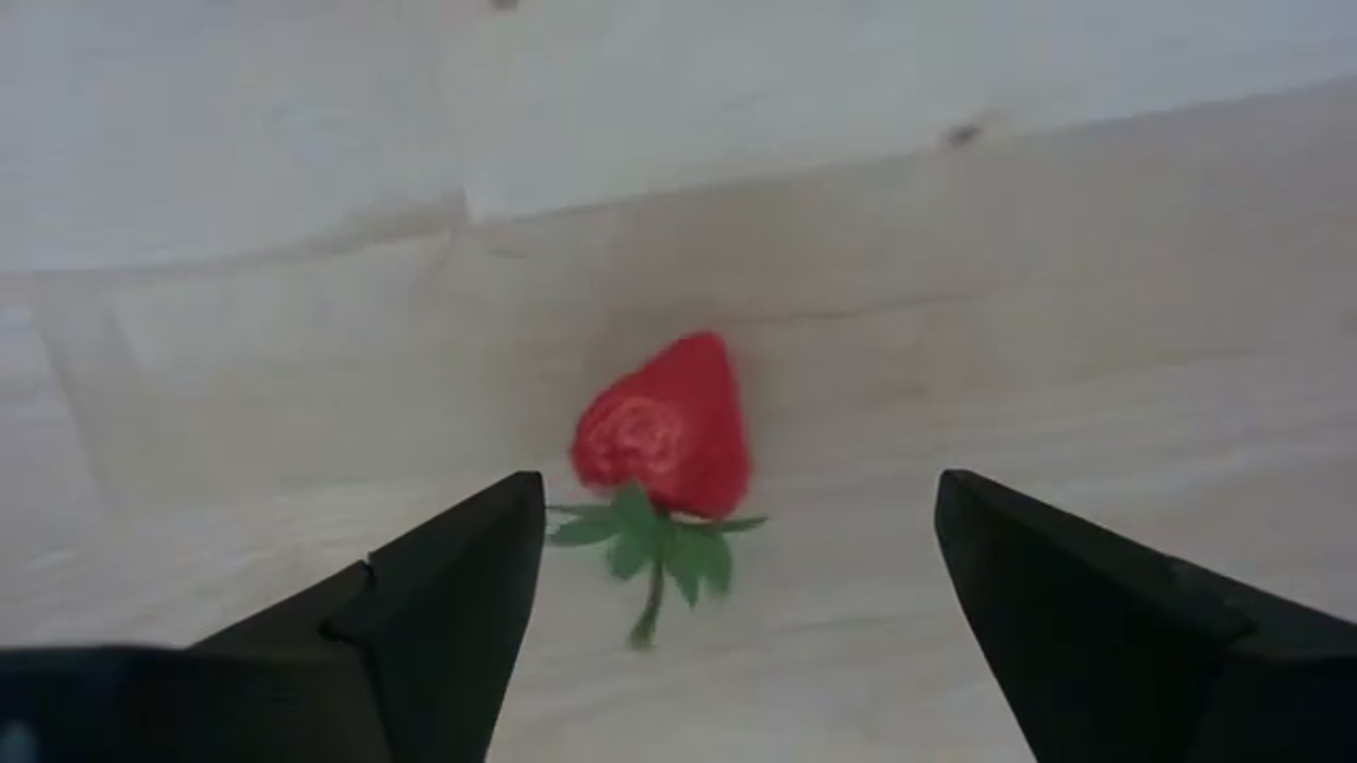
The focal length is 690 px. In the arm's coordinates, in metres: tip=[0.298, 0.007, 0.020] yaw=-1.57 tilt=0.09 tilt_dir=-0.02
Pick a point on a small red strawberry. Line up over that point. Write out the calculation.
Small red strawberry: at (662, 424)
Going straight down, the gripper lands at: (741, 479)
Gap right in the image ≈ -0.013 m
Gap up in the image ≈ 0.012 m
Image right, in the arm's axes = (cos(yaw), sin(yaw)) = (cos(-1.57), sin(-1.57)) = (0.001, -1.000)
Image up, in the arm's axes = (-sin(yaw), cos(yaw)) = (1.000, 0.001)
Move = gap right · image right + gap up · image up = -0.013 · (0.001, -1.000) + 0.012 · (1.000, 0.001) = (0.012, 0.013) m
New position = tip + move = (0.298, 0.007) + (0.012, 0.013) = (0.310, 0.020) m
Distance to move = √(0.012² + 0.013²) = 0.018 m
Lined up already (within 0.02 m)? 0.018 < 0.02, so yes
